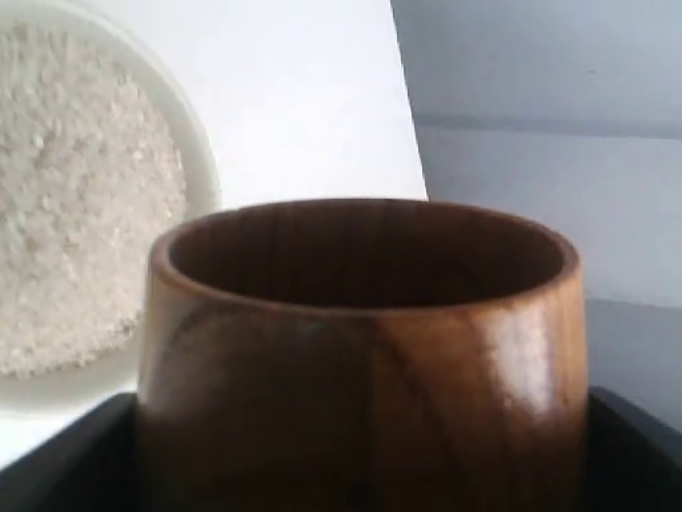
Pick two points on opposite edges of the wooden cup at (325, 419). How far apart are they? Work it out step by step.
Physical size ≈ 6.6 cm
Edges: (137, 419), (585, 419)
Apparent size = 585 - 137 = 448 px
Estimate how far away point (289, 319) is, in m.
0.08
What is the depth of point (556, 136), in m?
0.59
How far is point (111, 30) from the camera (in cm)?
21.5
